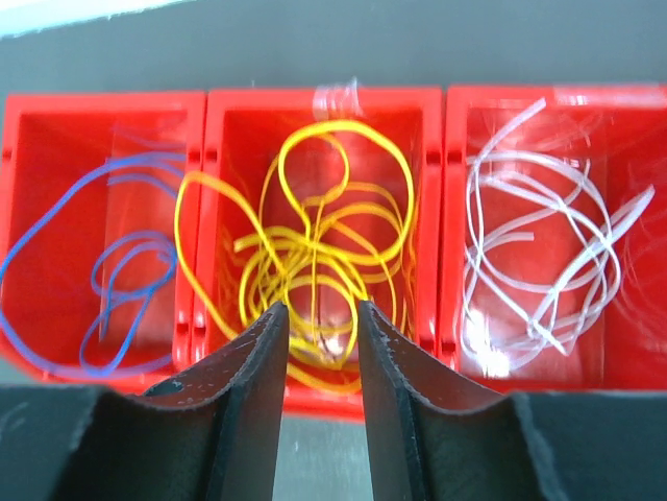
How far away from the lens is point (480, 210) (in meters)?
0.253

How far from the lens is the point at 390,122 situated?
8.23 inches

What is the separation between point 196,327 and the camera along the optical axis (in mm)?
204

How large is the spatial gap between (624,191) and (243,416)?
255mm

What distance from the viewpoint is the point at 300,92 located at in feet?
0.673

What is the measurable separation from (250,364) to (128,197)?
254 millimetres

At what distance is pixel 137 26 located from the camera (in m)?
0.306

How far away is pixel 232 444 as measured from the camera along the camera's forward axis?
63mm

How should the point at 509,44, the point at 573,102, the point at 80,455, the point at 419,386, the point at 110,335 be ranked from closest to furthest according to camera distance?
the point at 80,455
the point at 419,386
the point at 573,102
the point at 509,44
the point at 110,335

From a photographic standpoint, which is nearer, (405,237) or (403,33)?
(405,237)

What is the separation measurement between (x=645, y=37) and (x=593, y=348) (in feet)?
0.653

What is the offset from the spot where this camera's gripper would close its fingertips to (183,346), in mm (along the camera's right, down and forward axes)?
(-71, 26, 56)

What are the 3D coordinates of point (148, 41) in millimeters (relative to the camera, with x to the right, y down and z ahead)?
(-139, -160, 304)

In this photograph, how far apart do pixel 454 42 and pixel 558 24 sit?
0.217ft

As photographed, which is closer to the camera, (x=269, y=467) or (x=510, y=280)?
(x=269, y=467)

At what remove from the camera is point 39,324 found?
0.242 metres

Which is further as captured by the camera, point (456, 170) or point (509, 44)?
point (509, 44)

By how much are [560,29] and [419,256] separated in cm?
19.5

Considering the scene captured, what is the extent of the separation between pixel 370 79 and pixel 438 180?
122mm

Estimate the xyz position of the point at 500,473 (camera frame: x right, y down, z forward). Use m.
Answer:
(0.016, 0.021, 0.038)

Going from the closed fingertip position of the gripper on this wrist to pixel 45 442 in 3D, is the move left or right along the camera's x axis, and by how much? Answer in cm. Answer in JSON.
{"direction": "left", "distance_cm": 1.8}

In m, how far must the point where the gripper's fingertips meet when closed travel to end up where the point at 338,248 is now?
0.125

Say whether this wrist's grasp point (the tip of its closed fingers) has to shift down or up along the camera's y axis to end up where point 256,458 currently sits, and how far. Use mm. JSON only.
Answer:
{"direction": "down", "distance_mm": 23}

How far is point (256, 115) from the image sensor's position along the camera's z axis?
0.703 ft

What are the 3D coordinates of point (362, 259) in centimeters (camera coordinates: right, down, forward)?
(1.7, 0.3, 24.3)

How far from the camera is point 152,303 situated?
288 millimetres

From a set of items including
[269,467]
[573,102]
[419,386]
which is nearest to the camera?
[419,386]
